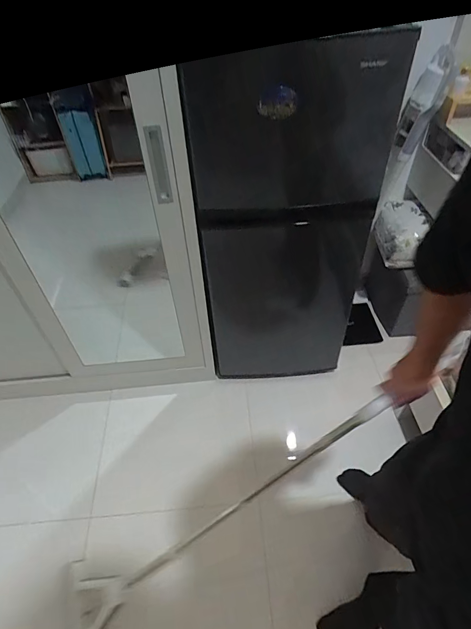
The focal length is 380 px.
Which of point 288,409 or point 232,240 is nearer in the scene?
point 232,240

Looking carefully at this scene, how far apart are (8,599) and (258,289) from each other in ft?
4.402

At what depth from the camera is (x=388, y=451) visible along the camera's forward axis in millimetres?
1361

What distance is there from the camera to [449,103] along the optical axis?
48.18 inches

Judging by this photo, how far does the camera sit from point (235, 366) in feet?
5.378

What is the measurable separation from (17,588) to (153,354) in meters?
1.121

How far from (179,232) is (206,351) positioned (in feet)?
1.736

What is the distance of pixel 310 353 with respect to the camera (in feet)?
5.602

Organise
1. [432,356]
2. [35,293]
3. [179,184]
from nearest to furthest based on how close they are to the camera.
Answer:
[432,356] < [179,184] < [35,293]

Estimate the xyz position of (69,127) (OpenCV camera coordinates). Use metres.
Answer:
(-1.075, -1.211, 2.461)

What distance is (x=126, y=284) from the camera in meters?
2.151

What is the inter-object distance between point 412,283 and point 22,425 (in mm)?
1779

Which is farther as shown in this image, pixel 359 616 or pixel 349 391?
pixel 349 391

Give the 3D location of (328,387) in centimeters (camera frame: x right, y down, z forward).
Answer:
(40.3, 31.6, 165.5)

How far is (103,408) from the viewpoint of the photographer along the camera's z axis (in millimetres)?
1645

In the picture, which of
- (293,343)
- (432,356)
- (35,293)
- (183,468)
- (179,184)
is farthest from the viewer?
(293,343)

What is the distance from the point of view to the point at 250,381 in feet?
5.425

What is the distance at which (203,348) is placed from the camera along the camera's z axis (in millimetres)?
1550

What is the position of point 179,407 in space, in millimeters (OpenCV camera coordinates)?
(-238, 399, 1627)

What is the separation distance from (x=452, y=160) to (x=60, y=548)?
1.866 meters

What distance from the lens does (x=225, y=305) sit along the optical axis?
1.480 m

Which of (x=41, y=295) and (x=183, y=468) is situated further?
(x=183, y=468)

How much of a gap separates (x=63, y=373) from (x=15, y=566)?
2.232ft
